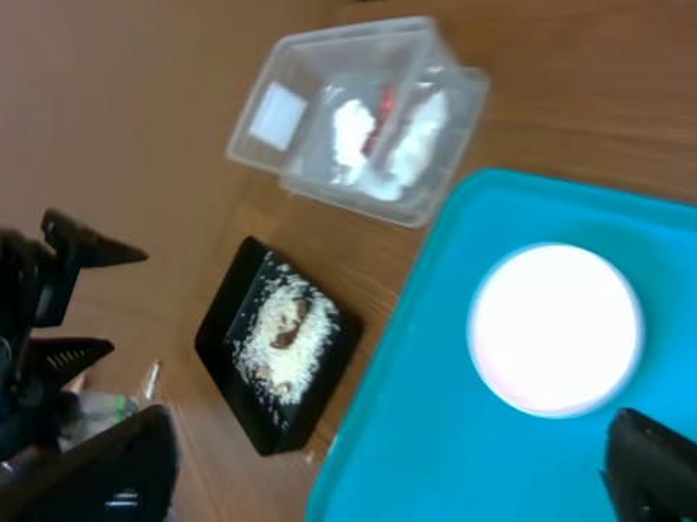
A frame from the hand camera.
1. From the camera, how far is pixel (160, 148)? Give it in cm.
I'd say 77.3 centimeters.
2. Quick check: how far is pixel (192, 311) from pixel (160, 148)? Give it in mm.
Around 274 millimeters, point to point.
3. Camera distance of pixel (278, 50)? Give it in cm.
About 65.4 centimeters from the camera.
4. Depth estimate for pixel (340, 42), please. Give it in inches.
About 21.9 inches from the camera.
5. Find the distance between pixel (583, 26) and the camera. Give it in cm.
Approximately 42.9 centimeters.
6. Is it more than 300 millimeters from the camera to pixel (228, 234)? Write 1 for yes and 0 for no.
1
